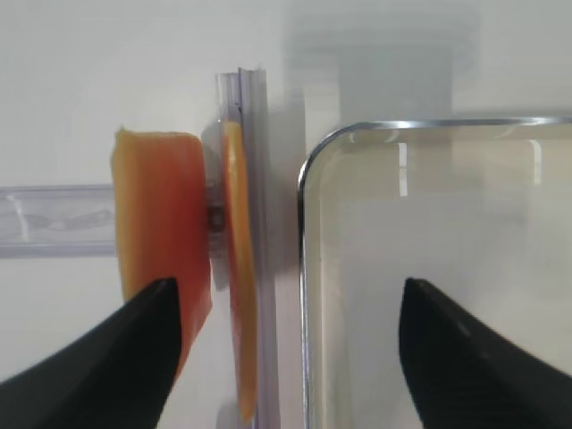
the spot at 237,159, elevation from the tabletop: 3.6 in
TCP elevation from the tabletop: 3.7 in
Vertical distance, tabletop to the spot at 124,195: 3.8 in
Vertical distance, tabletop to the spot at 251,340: 3.3 in
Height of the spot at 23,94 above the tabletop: 0.0 in
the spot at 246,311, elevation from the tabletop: 3.4 in
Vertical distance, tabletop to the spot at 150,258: 3.5 in
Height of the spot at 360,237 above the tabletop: 0.0 in
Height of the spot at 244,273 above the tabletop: 3.4 in
